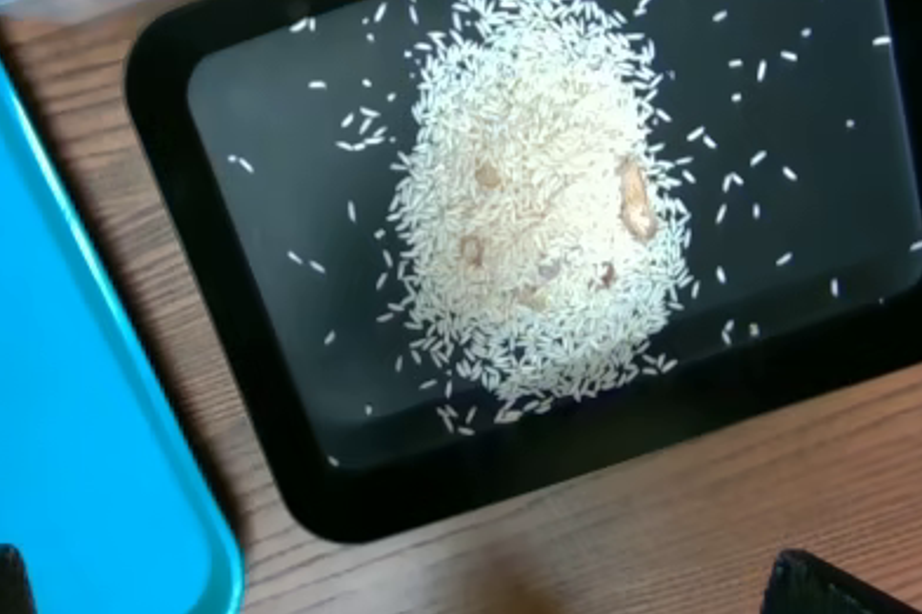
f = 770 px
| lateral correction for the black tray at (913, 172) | Right. |
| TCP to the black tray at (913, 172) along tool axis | 20.9 centimeters. |
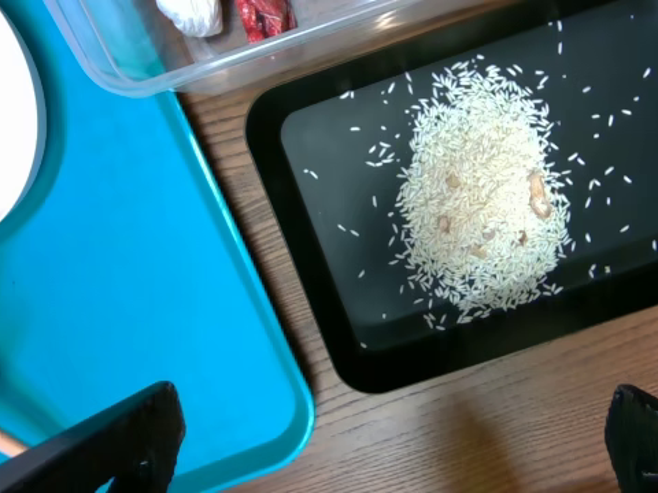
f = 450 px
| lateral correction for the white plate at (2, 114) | Left. |
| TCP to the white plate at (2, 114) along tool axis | 19.8 centimeters. |
